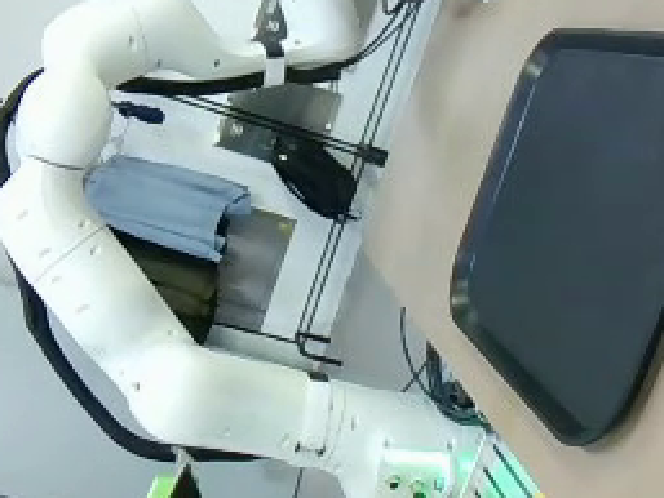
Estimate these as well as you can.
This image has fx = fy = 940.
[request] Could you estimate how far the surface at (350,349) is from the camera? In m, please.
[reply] about 4.28 m
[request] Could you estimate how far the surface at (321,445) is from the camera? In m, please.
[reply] about 1.05 m
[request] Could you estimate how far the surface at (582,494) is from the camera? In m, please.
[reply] about 0.54 m
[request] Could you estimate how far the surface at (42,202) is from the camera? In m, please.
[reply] about 0.97 m
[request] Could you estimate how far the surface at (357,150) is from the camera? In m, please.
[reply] about 4.45 m
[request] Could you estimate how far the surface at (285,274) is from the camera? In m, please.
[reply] about 4.57 m
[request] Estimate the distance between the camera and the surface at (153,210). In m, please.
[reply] about 4.21 m
